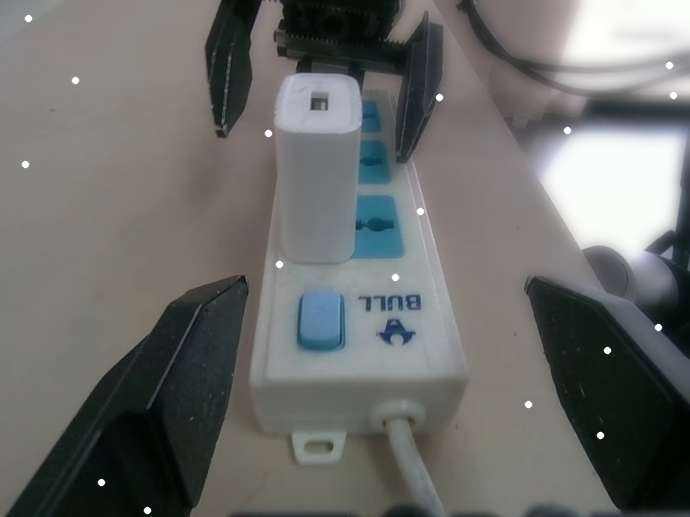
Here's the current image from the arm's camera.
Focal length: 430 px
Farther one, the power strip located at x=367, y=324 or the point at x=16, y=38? The more distant is the point at x=16, y=38.
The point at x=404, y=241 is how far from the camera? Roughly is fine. About 6 inches from the camera.
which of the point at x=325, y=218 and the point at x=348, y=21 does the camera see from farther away It's the point at x=348, y=21.
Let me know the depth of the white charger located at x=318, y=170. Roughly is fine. About 4 inches.
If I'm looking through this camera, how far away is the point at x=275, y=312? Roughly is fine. Somewhere near 5 inches.
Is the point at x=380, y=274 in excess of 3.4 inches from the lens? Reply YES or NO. YES
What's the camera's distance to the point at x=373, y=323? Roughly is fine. Its depth is about 5 inches.
